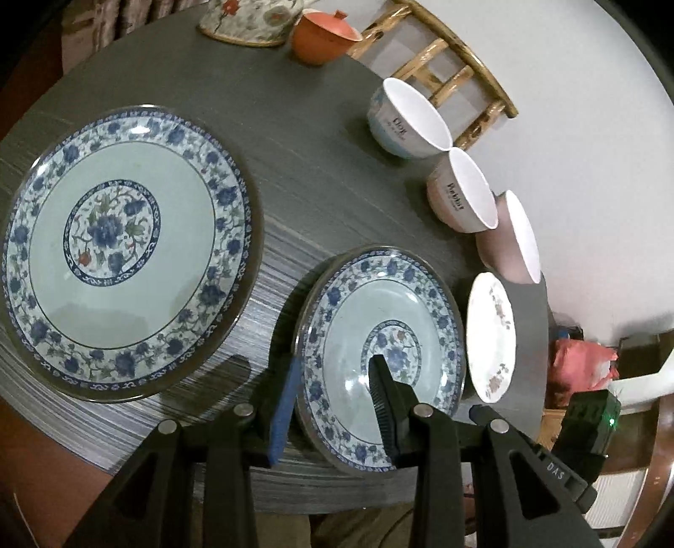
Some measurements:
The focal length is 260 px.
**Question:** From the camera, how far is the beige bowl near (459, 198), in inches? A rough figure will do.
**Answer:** 10 inches.

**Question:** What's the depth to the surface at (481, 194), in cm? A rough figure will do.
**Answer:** 31 centimeters.

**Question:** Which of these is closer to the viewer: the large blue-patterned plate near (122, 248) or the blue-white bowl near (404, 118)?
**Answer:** The large blue-patterned plate.

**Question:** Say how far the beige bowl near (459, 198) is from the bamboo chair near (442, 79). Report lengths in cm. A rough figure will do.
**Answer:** 45 centimeters.

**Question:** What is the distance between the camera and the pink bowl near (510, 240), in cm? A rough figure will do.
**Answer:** 28 centimeters.

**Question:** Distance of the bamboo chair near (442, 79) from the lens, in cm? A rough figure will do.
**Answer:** 42 centimeters.

